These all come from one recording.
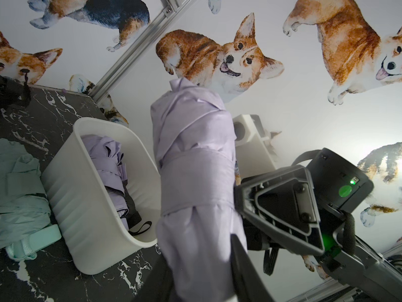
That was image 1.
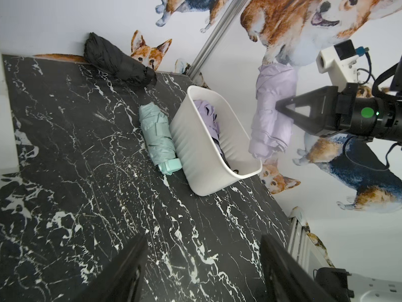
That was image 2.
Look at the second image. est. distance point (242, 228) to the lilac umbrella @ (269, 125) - 285 millimetres.
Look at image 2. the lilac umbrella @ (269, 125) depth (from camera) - 309 millimetres.
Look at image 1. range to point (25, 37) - 359 millimetres.
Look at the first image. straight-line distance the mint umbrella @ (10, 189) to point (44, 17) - 337 millimetres.
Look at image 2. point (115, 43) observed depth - 453 millimetres.
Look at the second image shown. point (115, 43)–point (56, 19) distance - 130 millimetres.
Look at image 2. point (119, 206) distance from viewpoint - 305 millimetres.
